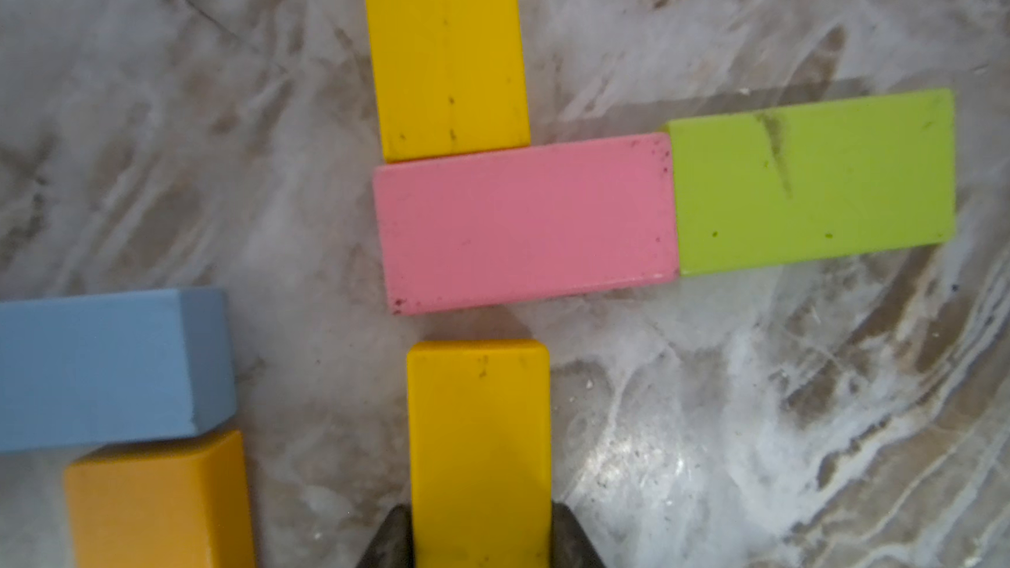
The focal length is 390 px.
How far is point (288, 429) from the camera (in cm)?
9.4
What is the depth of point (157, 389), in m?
0.078
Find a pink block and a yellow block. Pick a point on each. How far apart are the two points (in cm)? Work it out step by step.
Pink block: at (525, 223), depth ≈ 7.8 cm
Yellow block: at (479, 424), depth ≈ 8.0 cm
Gap across the image ≈ 3.9 cm
Depth gap = 8.0 - 7.8 = 0.2 cm
Total distance = √(gap across the image² + depth gap²) = √(3.9² + 0.2²) = 3.9 cm
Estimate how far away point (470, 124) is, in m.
0.077
